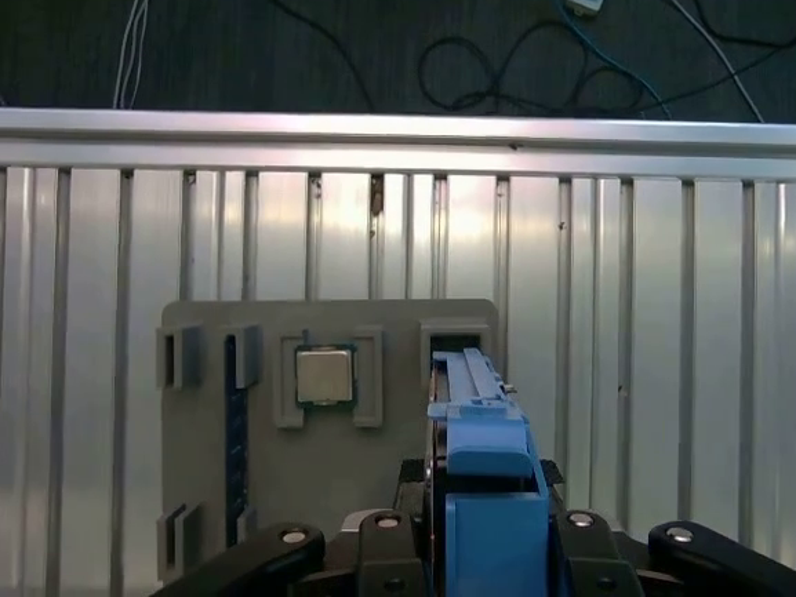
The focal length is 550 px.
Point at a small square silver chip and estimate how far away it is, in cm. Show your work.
Position in the image: (323, 368)
Endpoints: (324, 348), (324, 404)
Span in the image = 404 - 348 = 56 px
Physical span: about 3.4 cm
Depth = focal length * physical span / span in the image = 550 * 3.4 / 56 = 33.4 cm
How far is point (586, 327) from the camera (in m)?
0.349
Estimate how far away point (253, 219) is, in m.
0.351
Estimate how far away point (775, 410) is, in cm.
34.9
